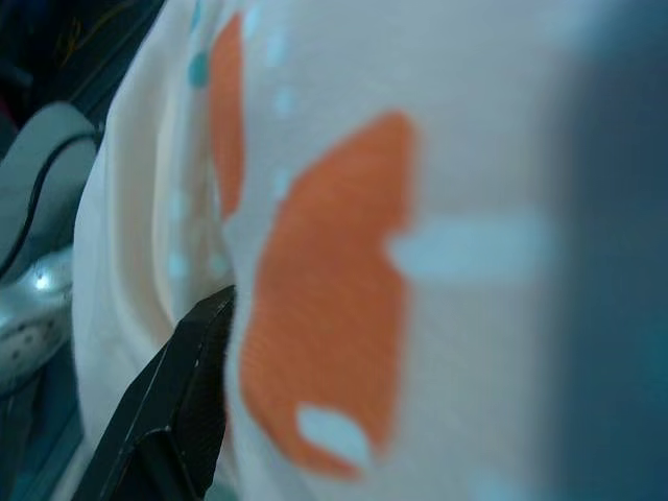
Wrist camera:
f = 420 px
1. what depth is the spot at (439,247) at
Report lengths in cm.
I'd estimate 7.5 cm.
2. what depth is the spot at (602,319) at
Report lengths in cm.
I'd estimate 7.0 cm.
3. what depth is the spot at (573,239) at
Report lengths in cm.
I'd estimate 7.0 cm.
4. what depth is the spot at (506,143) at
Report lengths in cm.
I'd estimate 7.7 cm.
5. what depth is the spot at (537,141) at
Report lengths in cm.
I'd estimate 7.6 cm.
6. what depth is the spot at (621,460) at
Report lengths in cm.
I'd estimate 5.1 cm.
